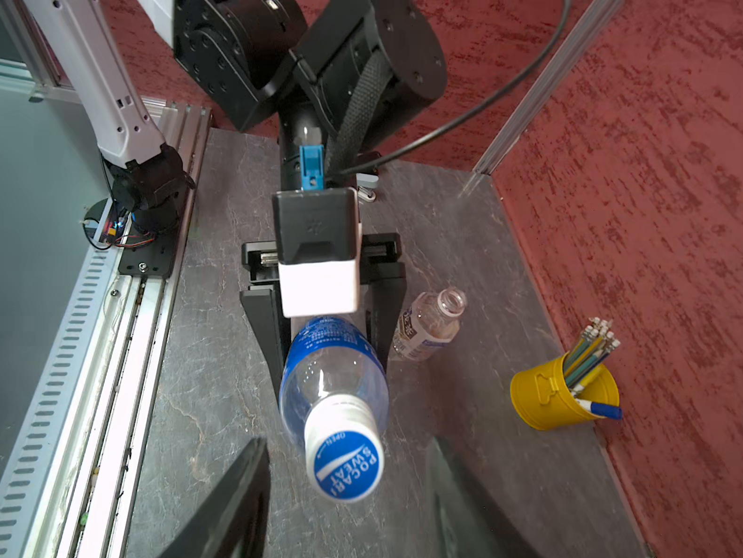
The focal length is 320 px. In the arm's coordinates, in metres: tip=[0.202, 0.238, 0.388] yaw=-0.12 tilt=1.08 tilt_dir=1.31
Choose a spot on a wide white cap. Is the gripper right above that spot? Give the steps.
Wide white cap: pixel (345, 451)
Going straight down, the gripper lands at: (331, 464)
Error right in the image ≈ 0.005 m
Error up in the image ≈ 0.004 m
Image right, in the arm's axes = (cos(yaw), sin(yaw)) = (cos(-0.12), sin(-0.12)) = (0.993, -0.120)
Image up, in the arm's axes = (-sin(yaw), cos(yaw)) = (0.120, 0.993)
Move = error right · image right + error up · image up = 0.005 · (0.993, -0.120) + 0.004 · (0.120, 0.993) = (0.005, 0.003) m
New position = tip + move = (0.202, 0.238) + (0.005, 0.003) = (0.207, 0.241) m
Length of the move = √(0.005² + 0.003²) = 0.006 m
Lined up (within 0.02 m)? 0.006 < 0.02, so yes
